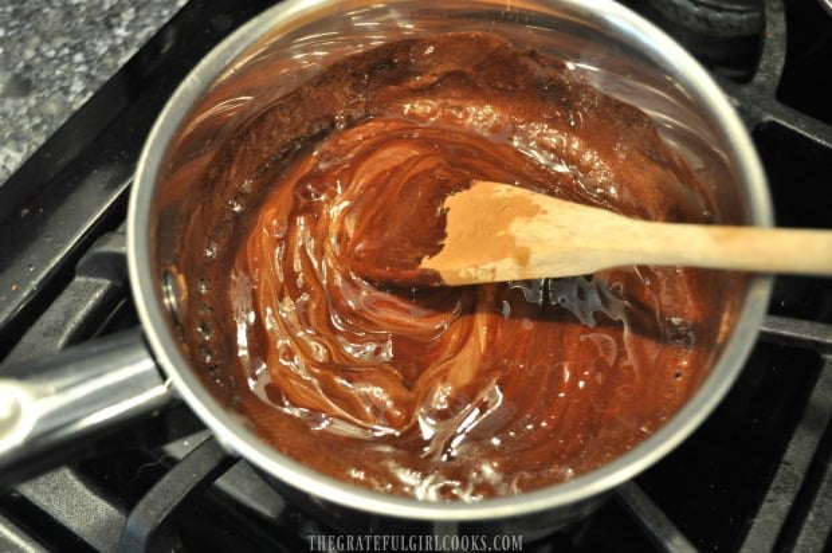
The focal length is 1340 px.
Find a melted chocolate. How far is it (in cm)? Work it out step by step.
Location: (443, 344)
Opposite edges: (193, 231), (717, 332)
Apparent size = √((717 − 193)² + (332 − 231)²) = 534 px
True size ≈ 15.0 cm
Depth = focal length × true size ÷ apparent size = 1340 × 15.0 ÷ 534 = 37.6 cm
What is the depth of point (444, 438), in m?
0.357
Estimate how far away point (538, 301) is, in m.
0.379
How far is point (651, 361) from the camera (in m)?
0.367
